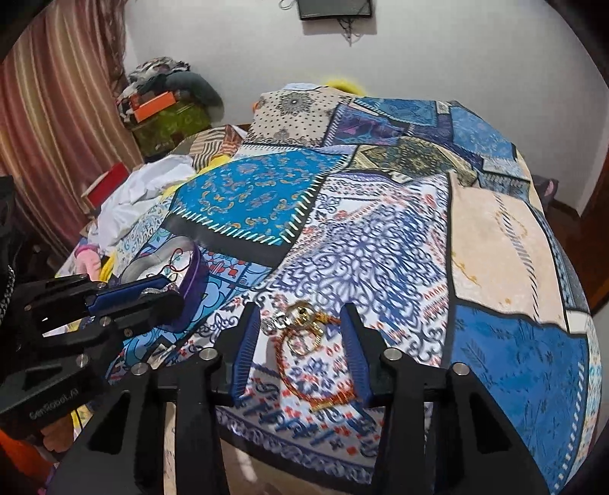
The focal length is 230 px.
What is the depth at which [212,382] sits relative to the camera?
66 mm

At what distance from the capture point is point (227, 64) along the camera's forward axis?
3.882 feet

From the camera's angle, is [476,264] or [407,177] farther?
[407,177]

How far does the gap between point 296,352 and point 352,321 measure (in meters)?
0.057

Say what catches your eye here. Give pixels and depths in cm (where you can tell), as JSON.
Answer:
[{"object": "patchwork bedspread", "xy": [380, 236], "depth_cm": 18.0}, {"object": "red-and-gold beaded bracelet", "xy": [304, 369]}, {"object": "small silver charm", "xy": [271, 324], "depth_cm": 15.5}]

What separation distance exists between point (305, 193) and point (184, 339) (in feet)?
0.713

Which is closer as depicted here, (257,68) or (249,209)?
(249,209)

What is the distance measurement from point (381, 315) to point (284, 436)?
0.313 feet

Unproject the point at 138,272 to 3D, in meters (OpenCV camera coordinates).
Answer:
(-0.183, 0.024, 0.228)

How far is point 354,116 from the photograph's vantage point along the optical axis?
0.536m

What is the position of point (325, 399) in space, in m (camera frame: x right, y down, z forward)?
(0.016, 0.082, 0.112)

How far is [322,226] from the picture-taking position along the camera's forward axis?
261 millimetres

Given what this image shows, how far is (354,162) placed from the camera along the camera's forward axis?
0.381 metres

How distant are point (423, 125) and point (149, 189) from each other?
34.62 inches

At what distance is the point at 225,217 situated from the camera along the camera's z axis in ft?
0.986

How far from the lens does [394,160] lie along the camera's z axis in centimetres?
36.3

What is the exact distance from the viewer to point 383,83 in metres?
1.038

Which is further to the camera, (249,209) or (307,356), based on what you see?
(249,209)
